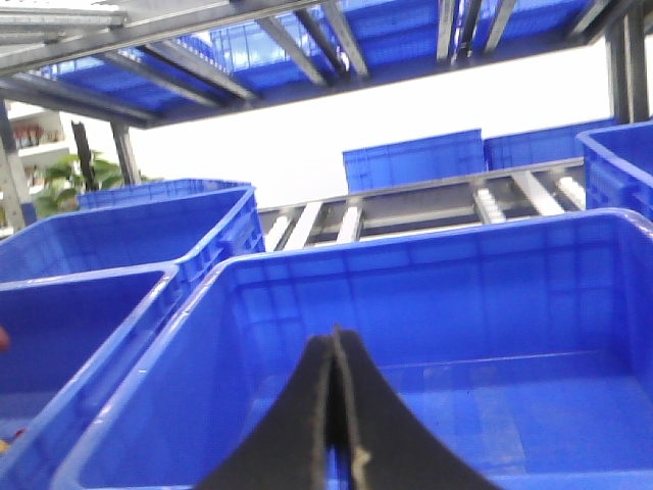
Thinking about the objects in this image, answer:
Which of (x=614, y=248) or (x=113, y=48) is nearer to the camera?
(x=614, y=248)

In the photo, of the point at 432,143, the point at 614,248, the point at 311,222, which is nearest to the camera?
the point at 614,248

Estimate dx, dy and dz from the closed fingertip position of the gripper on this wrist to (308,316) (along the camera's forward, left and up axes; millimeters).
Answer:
(457, 20, -64)

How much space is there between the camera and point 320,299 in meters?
0.563

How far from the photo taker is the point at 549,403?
0.493 meters

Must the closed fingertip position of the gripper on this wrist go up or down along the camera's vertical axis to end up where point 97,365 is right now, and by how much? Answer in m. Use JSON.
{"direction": "down", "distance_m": 0.076}

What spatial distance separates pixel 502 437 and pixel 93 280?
1.567 feet

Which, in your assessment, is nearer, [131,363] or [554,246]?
[131,363]

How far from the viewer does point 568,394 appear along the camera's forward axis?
19.61 inches

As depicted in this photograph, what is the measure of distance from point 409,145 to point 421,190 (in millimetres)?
383

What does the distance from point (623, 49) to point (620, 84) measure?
0.384 ft

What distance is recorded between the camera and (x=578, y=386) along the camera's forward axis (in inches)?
19.87

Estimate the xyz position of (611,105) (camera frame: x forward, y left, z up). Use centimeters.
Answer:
(181.9, -103.4, 45.8)

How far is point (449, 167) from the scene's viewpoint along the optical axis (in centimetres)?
152.0

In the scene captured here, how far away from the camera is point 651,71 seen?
1.828 meters

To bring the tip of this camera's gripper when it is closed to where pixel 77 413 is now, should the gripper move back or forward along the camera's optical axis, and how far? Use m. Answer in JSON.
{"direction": "forward", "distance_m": 0.268}

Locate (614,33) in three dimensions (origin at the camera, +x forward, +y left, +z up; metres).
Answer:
(1.777, -1.022, 0.702)

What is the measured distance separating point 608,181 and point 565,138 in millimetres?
1254

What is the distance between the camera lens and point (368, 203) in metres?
1.219

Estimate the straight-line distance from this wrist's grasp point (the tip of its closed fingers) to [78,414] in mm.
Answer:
346

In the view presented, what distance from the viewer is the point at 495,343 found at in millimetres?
553

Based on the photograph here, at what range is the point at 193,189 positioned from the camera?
1.750 m

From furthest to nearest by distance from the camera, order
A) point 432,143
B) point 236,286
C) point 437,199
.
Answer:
point 432,143, point 437,199, point 236,286

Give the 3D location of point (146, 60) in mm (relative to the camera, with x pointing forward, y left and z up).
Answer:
(1599, 559, 545)

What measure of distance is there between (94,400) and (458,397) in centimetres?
34.6

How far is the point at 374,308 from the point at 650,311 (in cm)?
25.6

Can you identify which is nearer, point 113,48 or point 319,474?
point 319,474
